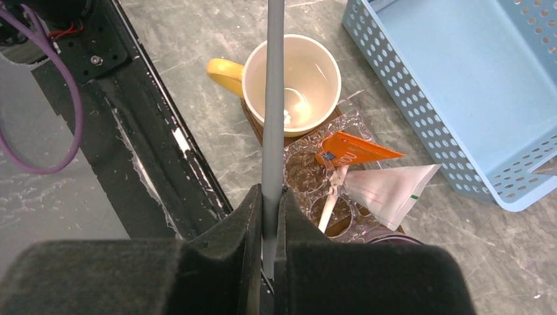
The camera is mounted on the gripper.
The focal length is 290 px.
In terms of depth, which comes first from the camera: the white toothbrush at (x=332, y=193) or the white tube at (x=388, y=188)? Use a full sentence. The nearer to the camera, of the white toothbrush at (x=332, y=193) and the white tube at (x=388, y=188), is the white tube.
Now find how far the white toothbrush at (x=332, y=193) is from the point at (x=328, y=126). Round it. Use a full sentence. From the point at (x=328, y=126) to the white toothbrush at (x=332, y=193) it is 2 in.
The yellow cup at (x=292, y=85) to the white tube at (x=388, y=188), how far? Round it. Use a full sentence. The yellow cup at (x=292, y=85) and the white tube at (x=388, y=188) are 7 in apart.
So how far away from us is the point at (x=91, y=83) in this picture? Round it. Use a full sentence. Seen from the camera, the point at (x=91, y=83) lies at a depth of 14 in.
Which of the two, the orange tube at (x=347, y=151) or the yellow cup at (x=292, y=85), is further from the camera? Use a full sentence. Seen from the camera, of the orange tube at (x=347, y=151) and the yellow cup at (x=292, y=85) the further one is the yellow cup.
The point at (x=510, y=65) is how far from the orange tube at (x=347, y=151)? Round it. Use a full sentence. Measured point to point, the orange tube at (x=347, y=151) and the point at (x=510, y=65) are 12 in apart.
Tell which is farther away: the point at (x=245, y=218) or the point at (x=104, y=126). Use a full sentence. Ranking the point at (x=245, y=218) and the point at (x=104, y=126) by depth, the farther comes out as the point at (x=104, y=126).
